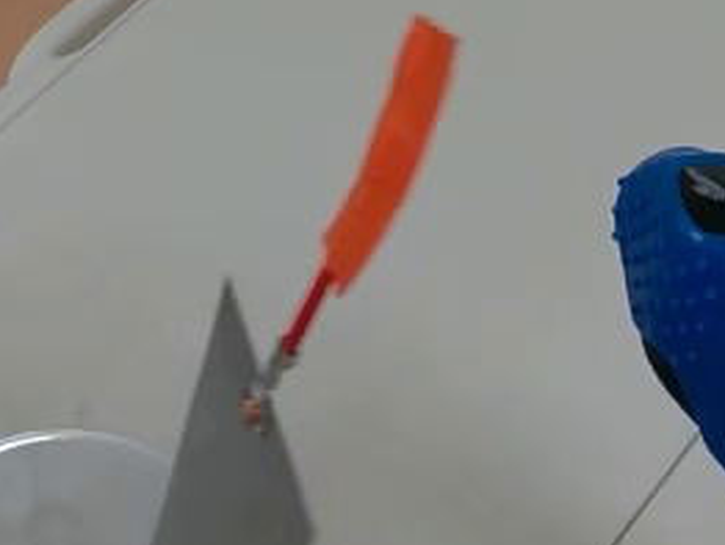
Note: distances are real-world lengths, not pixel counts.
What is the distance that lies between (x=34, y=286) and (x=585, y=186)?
0.568ft

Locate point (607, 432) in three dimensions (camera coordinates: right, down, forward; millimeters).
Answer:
(60, 39, 277)

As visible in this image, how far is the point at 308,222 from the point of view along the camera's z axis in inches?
13.13

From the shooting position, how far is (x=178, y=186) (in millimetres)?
352

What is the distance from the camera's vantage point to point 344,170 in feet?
1.121

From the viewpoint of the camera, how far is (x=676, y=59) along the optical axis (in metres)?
0.336

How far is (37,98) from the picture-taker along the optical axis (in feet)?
1.271

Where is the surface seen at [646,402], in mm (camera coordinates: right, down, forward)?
(70, 32, 279)

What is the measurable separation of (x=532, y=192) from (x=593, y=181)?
0.058 feet

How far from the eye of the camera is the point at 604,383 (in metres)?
0.285

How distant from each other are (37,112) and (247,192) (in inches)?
3.80

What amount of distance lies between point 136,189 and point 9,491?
157 mm

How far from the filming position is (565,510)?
269 mm

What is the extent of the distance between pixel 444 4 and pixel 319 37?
0.045 metres

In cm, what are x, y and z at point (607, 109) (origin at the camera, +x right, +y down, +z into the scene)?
(7.4, -5.0, 33.2)

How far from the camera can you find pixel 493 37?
35.7cm

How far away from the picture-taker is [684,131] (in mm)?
321

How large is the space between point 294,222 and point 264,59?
73 mm

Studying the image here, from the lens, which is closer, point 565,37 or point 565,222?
point 565,222
